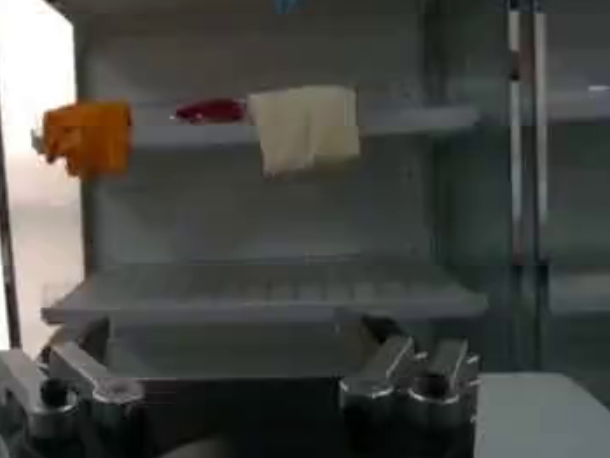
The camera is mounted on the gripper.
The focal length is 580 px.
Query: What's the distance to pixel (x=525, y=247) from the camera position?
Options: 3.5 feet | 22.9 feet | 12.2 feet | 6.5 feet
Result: 3.5 feet
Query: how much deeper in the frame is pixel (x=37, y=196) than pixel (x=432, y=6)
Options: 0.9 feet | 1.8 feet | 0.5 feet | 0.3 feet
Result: 0.9 feet
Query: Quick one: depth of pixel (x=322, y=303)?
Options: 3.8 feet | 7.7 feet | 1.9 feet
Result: 3.8 feet
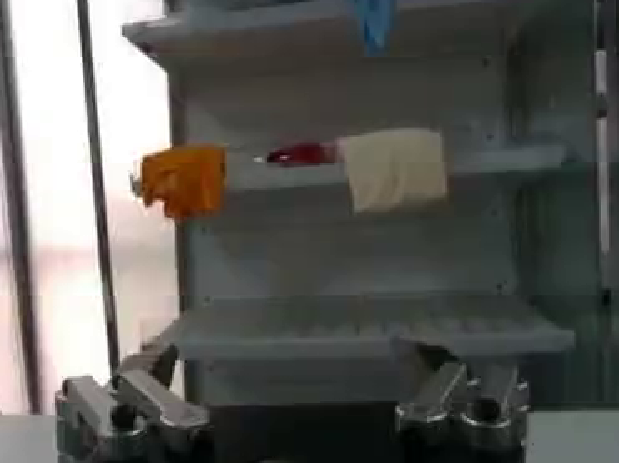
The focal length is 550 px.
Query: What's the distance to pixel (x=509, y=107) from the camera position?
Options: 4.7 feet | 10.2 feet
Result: 4.7 feet
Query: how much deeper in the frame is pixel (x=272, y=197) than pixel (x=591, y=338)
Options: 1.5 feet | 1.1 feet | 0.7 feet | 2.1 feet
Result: 1.5 feet
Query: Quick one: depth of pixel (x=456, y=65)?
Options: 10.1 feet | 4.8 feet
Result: 4.8 feet
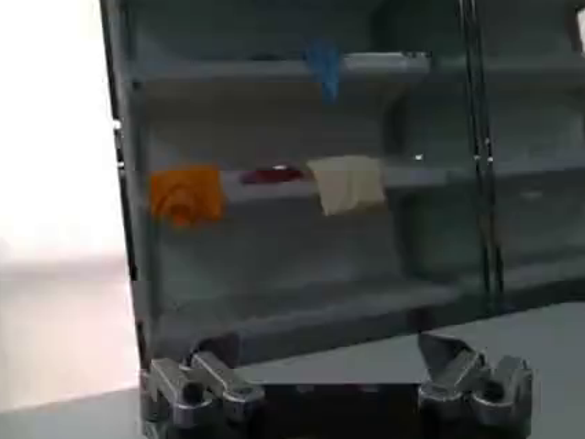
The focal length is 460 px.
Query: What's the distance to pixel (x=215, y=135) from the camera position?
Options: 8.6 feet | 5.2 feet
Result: 5.2 feet
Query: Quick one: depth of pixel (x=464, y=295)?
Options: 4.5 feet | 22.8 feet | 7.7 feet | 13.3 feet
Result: 4.5 feet
